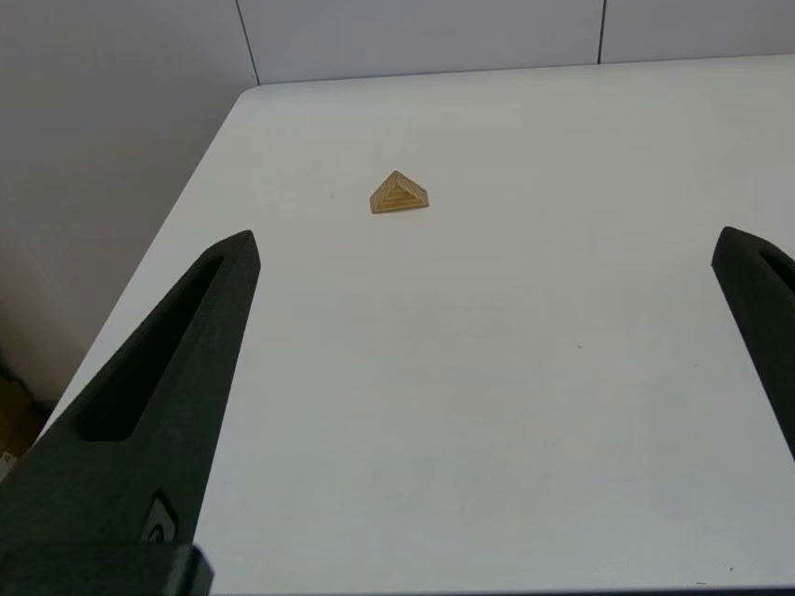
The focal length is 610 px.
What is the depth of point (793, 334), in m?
0.096
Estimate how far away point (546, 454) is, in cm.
32.4
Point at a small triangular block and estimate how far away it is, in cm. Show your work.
Position in the image: (397, 196)
Opposite edges: (372, 194), (422, 187)
Size in pixels = √((422 - 372)² + (194 - 187)²) = 50 px
Real size ≈ 4.2 cm
Depth = focal length · real size / size in pixels = 610 · 4.2 / 50 = 51.2 cm
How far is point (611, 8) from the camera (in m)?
0.663
